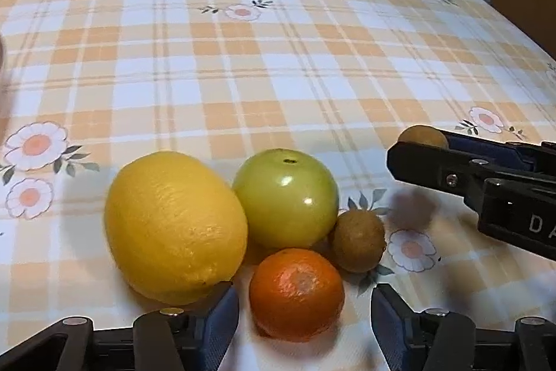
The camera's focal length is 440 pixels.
(1) How much distance lies between the green fruit at (287, 191) and the lemon at (175, 223), point to point? Tell me briefly.
Solution: roughly 2.1 inches
(2) Is the small tan fruit at (359, 242) small enough across to fit a 0.5 inches opening? Answer yes or no.
Solution: no
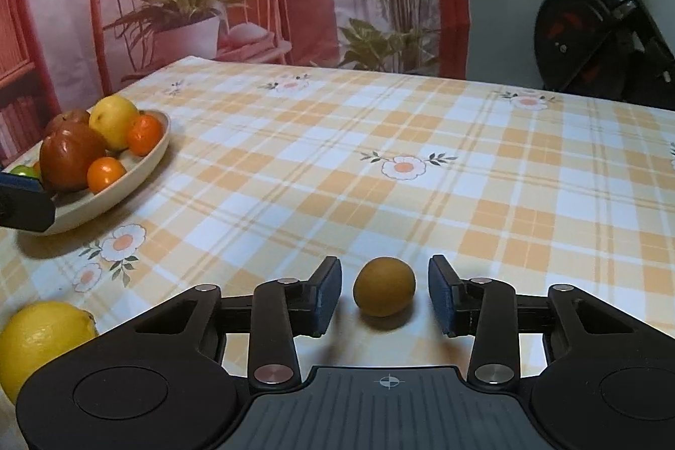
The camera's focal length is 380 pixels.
(3) How much distance lies between the brown fruit at (383, 288) and the exercise bike at (598, 43), point to point? Tell me briefly.
Solution: roughly 46.5 inches
(4) Is the brown fruit at (383, 288) small enough across to fit a 2.4 inches opening? Answer yes or no.
Solution: yes
